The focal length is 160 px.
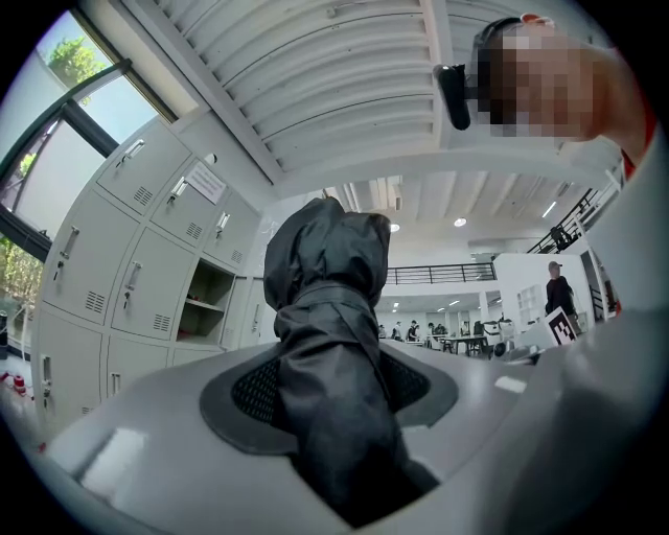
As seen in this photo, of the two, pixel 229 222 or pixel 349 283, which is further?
pixel 229 222

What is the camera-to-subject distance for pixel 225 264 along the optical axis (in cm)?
78.4

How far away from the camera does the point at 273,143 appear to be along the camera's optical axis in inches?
58.63

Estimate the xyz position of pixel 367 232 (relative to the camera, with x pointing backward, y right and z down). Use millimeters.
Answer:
(-105, 24, -22)

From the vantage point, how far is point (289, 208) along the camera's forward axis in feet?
7.20

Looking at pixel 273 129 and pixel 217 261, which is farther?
pixel 273 129

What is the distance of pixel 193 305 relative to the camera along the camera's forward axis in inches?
34.54

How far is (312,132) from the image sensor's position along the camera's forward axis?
53.92 inches

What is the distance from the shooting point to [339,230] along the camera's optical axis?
10.7cm

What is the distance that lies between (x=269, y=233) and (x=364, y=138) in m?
1.38

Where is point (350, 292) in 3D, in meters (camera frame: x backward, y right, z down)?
(-0.096, 0.011, 0.017)

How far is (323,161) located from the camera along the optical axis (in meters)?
1.65

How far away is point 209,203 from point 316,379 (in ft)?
3.19

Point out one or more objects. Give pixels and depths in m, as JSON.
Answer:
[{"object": "open locker", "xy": [205, 305], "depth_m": 0.701}]

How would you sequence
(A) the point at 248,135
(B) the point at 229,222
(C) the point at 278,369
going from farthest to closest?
(A) the point at 248,135 → (B) the point at 229,222 → (C) the point at 278,369

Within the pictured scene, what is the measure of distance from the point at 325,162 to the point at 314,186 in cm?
30.9

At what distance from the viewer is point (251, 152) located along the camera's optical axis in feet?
4.50

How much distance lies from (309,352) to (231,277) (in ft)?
3.47
